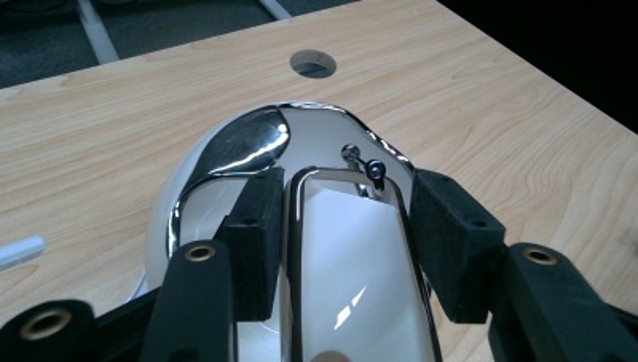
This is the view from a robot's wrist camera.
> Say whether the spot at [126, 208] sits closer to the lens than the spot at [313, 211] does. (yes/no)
no
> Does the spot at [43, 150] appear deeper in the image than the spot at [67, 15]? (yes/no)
no
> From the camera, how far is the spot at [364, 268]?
92 millimeters
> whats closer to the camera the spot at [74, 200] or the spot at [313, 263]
the spot at [313, 263]
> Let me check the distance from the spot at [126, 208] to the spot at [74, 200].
37 millimeters
